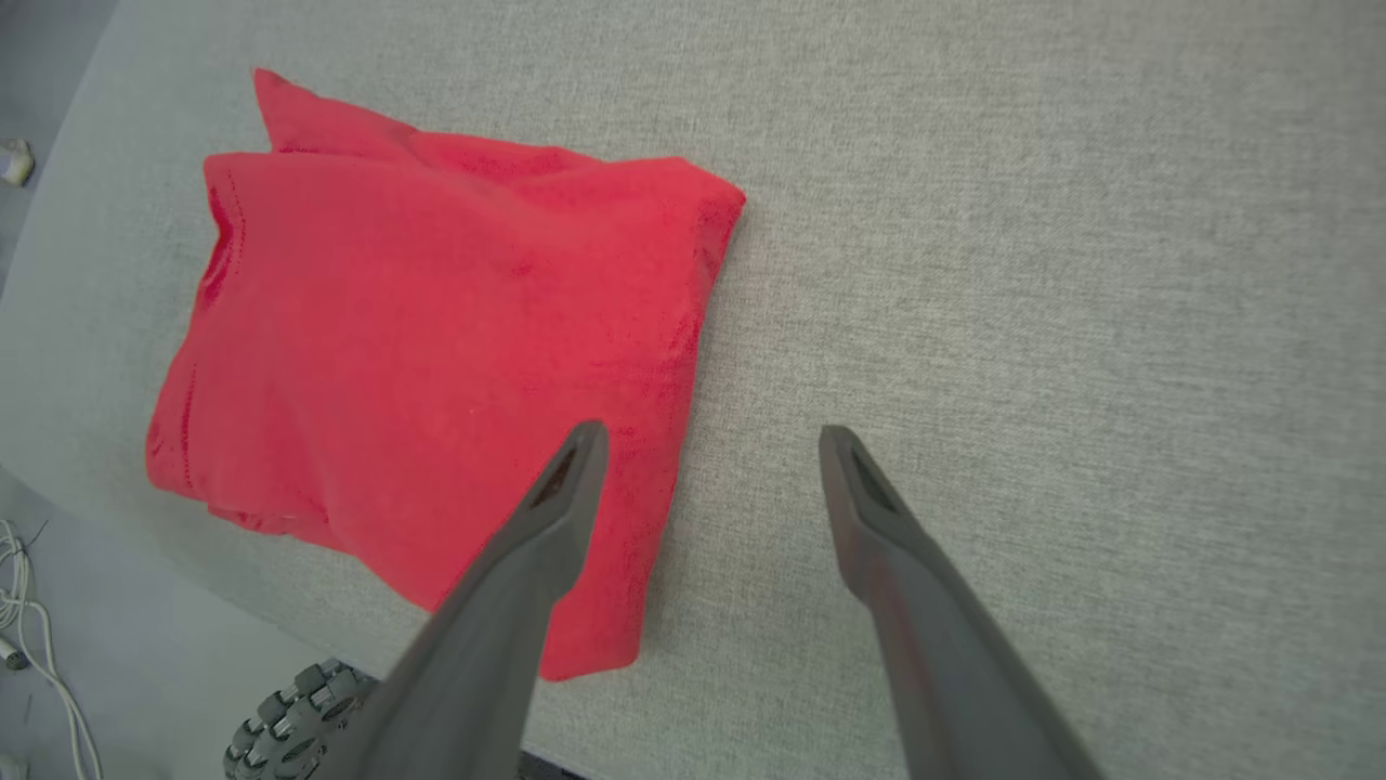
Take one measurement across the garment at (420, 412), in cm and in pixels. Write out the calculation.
Physical size ≈ 16.2 cm
Opposite edges: (381, 579), (485, 139)
Size in pixels = √((485 − 381)² + (579 − 139)²) = 452 px
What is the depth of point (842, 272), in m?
0.163
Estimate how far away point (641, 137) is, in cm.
19.3
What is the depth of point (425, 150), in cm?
20.2
